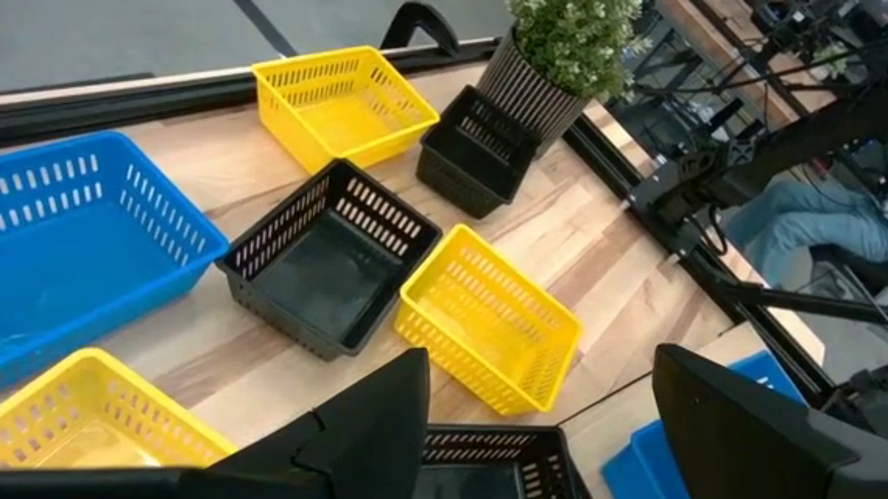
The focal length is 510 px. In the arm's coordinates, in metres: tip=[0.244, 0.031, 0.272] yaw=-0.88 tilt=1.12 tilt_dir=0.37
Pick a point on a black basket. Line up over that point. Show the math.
Black basket: pixel (475, 479)
Where the gripper would land: below the image
Error right in the image ≈ 0.148 m
Error up in the image ≈ 0.074 m
Image right, in the arm's axes = (cos(yaw), sin(yaw)) = (cos(-0.88), sin(-0.88)) = (0.637, -0.771)
Image up, in the arm's axes = (-sin(yaw), cos(yaw)) = (0.771, 0.637)
Move = error right · image right + error up · image up = 0.148 · (0.637, -0.771) + 0.074 · (0.771, 0.637) = (0.151, -0.067) m
New position = tip + move = (0.244, 0.031) + (0.151, -0.067) = (0.395, -0.036) m
Length of the move = √(0.151² + (-0.067)²) = 0.165 m
Lined up before the move (within 0.02 m)? 0.165 ≥ 0.02, so no
